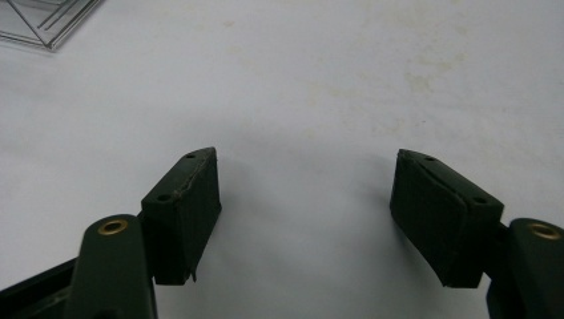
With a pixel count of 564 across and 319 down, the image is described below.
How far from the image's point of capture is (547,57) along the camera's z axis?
15.2 cm

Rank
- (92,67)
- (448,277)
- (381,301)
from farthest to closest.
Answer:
1. (92,67)
2. (381,301)
3. (448,277)

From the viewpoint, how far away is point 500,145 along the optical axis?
4.93 inches

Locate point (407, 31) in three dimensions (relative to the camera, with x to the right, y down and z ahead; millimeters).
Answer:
(70, -71, 160)

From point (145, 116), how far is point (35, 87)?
0.059m

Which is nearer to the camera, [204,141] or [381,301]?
[381,301]

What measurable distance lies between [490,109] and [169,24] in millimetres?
170

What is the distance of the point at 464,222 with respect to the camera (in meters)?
0.064

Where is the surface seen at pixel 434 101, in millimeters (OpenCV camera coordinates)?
(72, -27, 136)

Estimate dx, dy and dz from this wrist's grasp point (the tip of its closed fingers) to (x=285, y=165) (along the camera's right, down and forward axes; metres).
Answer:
(-0.007, -0.004, 0.006)

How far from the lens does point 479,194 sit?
6.7cm

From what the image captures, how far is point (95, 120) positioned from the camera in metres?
0.128

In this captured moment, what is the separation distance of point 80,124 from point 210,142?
5.9 centimetres

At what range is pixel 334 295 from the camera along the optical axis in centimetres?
9.6

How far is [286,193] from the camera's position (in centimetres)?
11.3

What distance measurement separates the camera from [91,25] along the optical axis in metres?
0.158

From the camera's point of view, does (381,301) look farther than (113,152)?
No

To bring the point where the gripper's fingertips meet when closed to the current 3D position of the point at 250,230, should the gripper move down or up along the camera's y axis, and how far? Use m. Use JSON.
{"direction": "down", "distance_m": 0.020}

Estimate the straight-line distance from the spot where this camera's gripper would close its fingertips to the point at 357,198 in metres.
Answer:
0.022

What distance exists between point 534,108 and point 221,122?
0.146 metres

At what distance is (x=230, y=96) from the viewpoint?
136 mm

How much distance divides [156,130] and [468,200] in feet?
0.383

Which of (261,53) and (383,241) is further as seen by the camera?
(261,53)

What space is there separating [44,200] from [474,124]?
182 mm

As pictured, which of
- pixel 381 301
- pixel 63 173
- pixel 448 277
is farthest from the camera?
pixel 63 173

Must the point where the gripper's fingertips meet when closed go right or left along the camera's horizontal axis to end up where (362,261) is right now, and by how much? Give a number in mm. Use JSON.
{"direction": "right", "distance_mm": 20}

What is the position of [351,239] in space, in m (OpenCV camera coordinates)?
(0.026, 0.029, 0.105)
